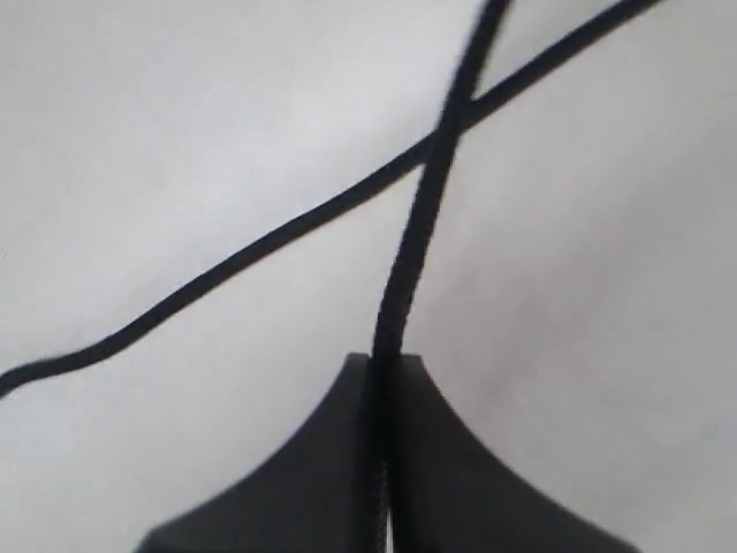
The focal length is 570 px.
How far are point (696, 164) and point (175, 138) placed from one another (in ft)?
0.607

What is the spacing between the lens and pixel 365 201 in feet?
0.680

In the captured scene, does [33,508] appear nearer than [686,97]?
No

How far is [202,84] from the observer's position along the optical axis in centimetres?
20.7

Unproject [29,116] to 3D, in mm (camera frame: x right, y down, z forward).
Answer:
(-126, -51, 214)

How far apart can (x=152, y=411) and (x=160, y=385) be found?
11 millimetres

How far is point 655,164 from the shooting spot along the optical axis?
19.9cm

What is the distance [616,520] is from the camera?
215 mm

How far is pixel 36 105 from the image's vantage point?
0.213 meters

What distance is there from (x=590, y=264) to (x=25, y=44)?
22.1 cm

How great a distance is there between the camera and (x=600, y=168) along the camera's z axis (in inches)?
7.88

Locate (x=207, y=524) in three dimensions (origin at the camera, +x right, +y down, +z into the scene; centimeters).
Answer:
(-1.6, 2.7, 5.7)

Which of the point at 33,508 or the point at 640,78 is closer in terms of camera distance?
the point at 640,78

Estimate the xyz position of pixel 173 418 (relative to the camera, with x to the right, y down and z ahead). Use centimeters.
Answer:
(-7.6, 6.5, 22.3)

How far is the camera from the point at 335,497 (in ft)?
0.216

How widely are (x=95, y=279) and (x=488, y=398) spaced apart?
0.513 ft

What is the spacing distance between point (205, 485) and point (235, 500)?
0.179 m

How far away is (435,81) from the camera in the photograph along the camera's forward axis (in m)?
0.200

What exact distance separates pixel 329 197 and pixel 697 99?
0.131 meters

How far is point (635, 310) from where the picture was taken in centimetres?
20.6
